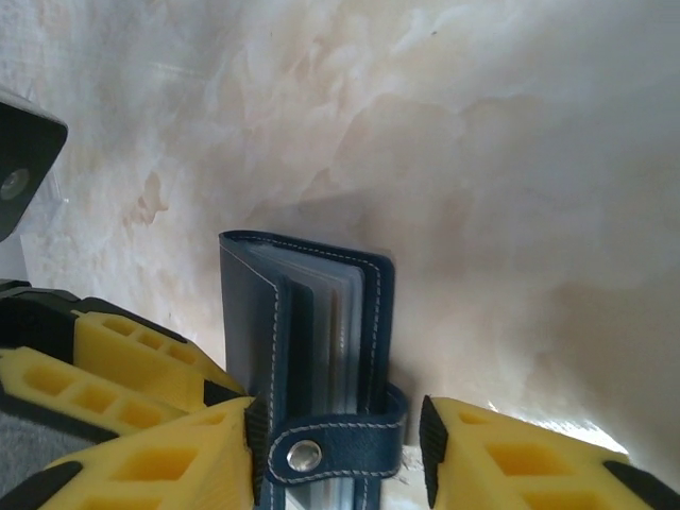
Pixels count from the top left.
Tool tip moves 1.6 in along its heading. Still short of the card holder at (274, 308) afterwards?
no
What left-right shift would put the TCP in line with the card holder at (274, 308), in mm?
left 19 mm
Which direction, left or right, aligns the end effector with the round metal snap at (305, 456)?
left
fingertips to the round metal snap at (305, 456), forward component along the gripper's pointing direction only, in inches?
0.5 in
